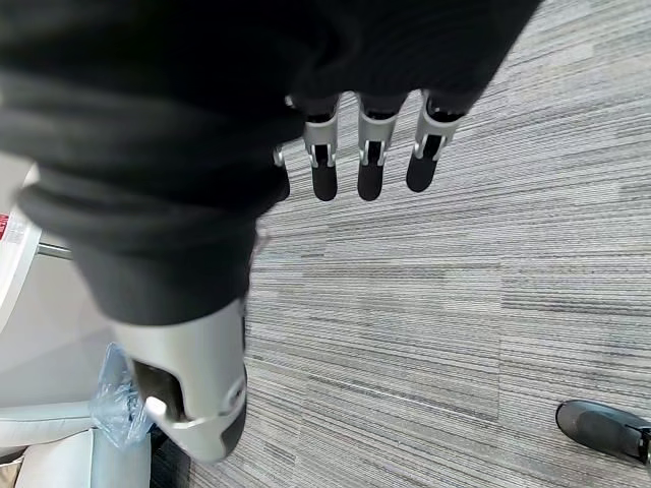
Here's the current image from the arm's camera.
* **estimated 3D distance, the point at (580, 118) to the point at (452, 73):** 70.7 centimeters
* **which farther the point at (314, 159) vs the point at (580, 118):** the point at (580, 118)
* **the point at (452, 73) camera range:** 7.0 centimeters
* **range offset the point at (30, 357) behind the point at (415, 269):** 52.4 centimeters
* **viewer distance to the point at (112, 376):** 84.2 centimeters
* **the point at (277, 244) z distance from camera:** 101.3 centimeters
